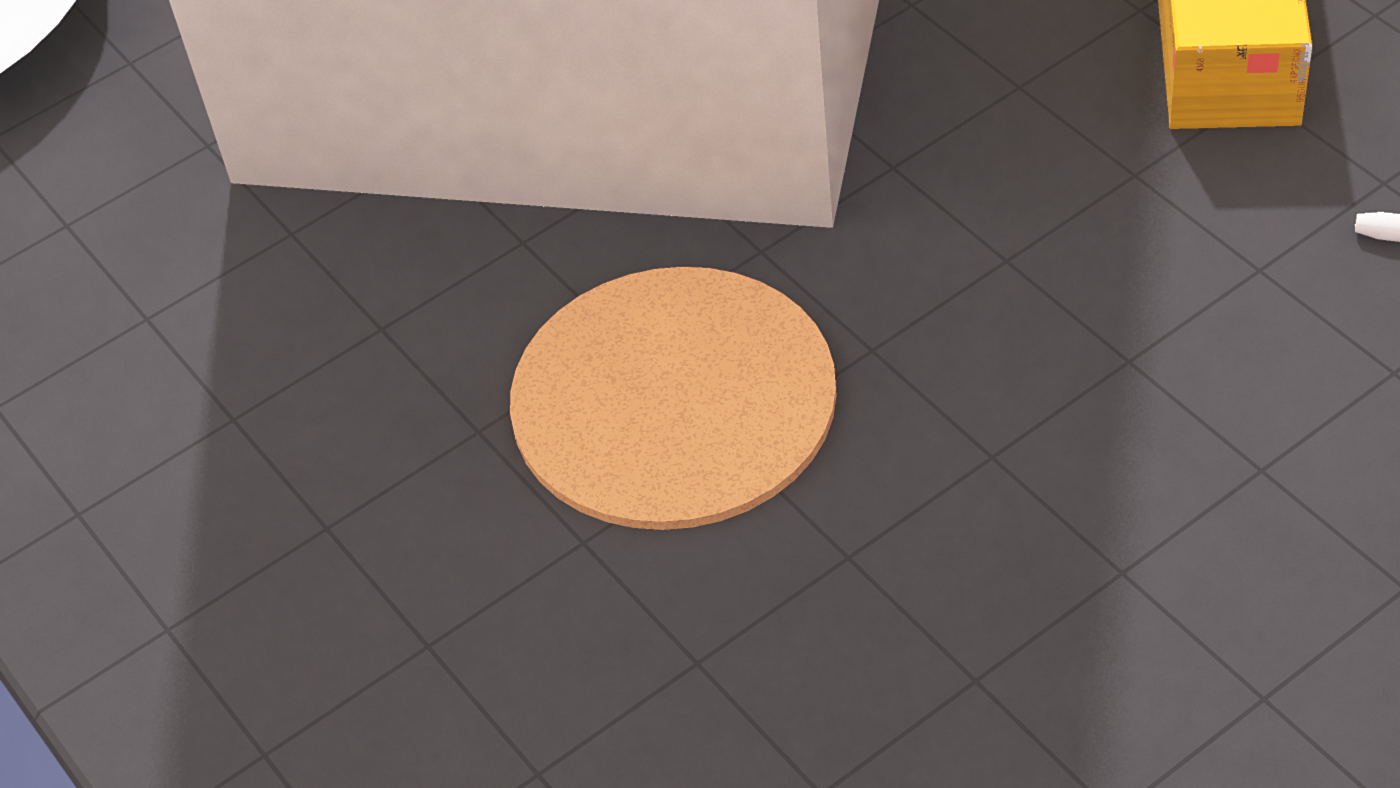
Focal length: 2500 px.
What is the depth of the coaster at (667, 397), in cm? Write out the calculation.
Physical span ≈ 9.7 cm
Opposite edges: (510, 411), (835, 384)
Span in pixels = √((835 − 510)² + (411 − 384)²) = 326 px
Distance from the camera = focal length × physical span / span in pixels = 2500 × 9.7 / 326 = 74.4 cm
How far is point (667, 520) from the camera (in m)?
0.71
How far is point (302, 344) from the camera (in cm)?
77.4
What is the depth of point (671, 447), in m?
0.73
